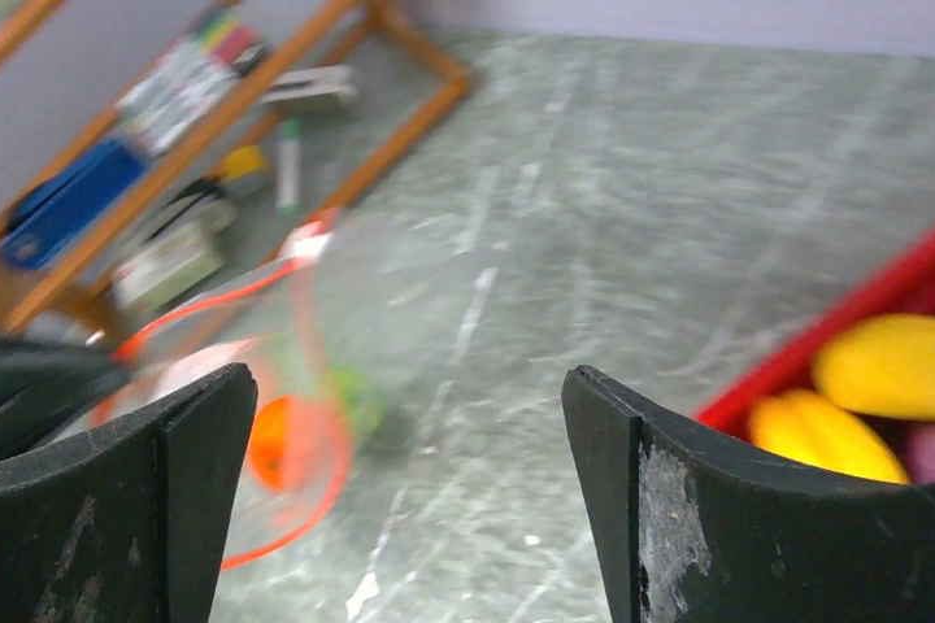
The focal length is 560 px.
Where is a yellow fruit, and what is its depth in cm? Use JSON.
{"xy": [890, 369], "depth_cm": 32.9}
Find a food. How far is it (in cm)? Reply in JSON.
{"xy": [801, 428], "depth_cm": 35.2}
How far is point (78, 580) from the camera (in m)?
0.075
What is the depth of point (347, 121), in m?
0.654
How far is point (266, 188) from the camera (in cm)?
65.2
